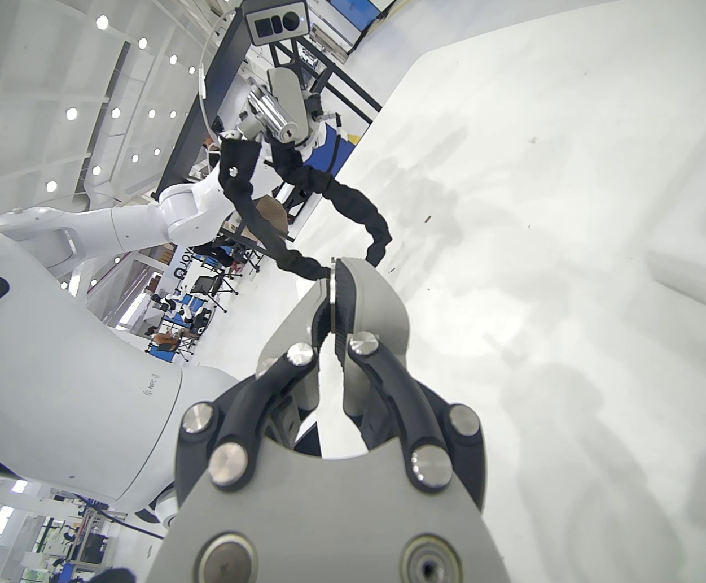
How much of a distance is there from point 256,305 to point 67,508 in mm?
3805

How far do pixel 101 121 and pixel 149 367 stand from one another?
6.327m

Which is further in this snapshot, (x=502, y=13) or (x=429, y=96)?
(x=502, y=13)

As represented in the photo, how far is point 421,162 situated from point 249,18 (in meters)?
0.291

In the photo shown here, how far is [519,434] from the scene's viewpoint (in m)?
0.183

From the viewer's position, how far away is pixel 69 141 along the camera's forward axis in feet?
11.880

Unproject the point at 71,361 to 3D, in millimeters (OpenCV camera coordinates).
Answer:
(-367, 92, 318)

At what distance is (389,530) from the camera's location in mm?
49

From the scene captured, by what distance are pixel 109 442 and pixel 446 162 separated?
587 millimetres

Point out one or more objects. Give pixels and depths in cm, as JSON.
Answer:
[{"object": "lock cylinder", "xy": [277, 118], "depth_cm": 20.5}]

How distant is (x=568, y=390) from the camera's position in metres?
0.171

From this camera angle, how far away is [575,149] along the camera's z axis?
22.5 centimetres

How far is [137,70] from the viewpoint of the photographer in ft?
13.001

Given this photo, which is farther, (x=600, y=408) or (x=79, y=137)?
(x=79, y=137)

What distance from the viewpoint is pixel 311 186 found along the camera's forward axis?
27.6cm

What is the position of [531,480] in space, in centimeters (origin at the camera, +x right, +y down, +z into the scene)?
(11.1, 11.7, 16.6)

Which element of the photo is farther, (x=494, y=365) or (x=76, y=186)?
(x=76, y=186)

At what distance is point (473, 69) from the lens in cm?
40.4
